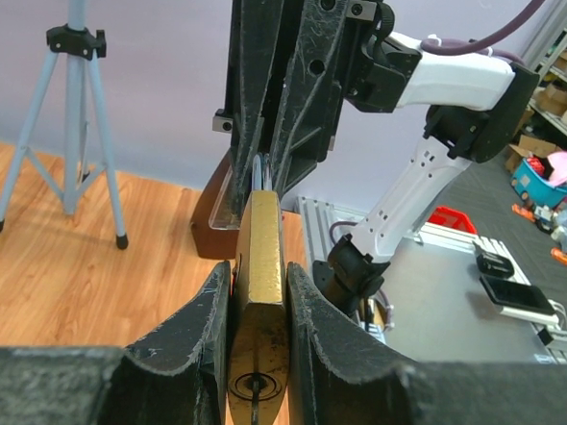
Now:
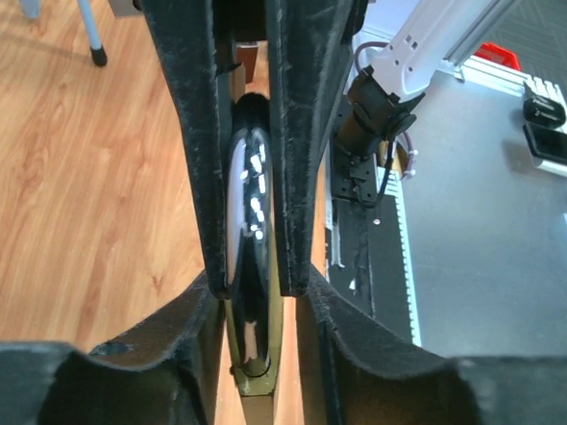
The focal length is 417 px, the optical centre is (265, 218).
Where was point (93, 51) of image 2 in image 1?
[118, 237]
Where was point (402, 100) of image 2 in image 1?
[374, 260]
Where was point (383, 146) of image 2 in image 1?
[362, 303]
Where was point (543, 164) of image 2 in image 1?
[504, 310]
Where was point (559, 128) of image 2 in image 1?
[511, 278]
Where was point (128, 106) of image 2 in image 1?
[145, 281]
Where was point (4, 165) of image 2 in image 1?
[39, 337]
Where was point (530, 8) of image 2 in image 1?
[470, 176]
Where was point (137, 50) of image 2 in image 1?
[152, 234]
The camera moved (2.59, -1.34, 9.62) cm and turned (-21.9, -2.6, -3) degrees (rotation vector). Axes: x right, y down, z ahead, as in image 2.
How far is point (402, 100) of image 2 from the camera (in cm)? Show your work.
Same point in image 1: (374, 260)
Lens distortion: small
Corrected for the turn = (374, 260) rotated by (21.9, 2.6, 3) degrees = (401, 103)
Shift in y = 103 - 100 = 3 px, too small to triangulate
Estimated depth ~ 50.7 cm
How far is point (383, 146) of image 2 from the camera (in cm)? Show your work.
Same point in image 1: (362, 303)
Lens distortion: small
Corrected for the turn = (362, 303) rotated by (21.9, 2.6, 3) degrees = (381, 147)
Shift in x = 381 - 383 = -2 px, too small to triangulate
Estimated depth ~ 66.5 cm
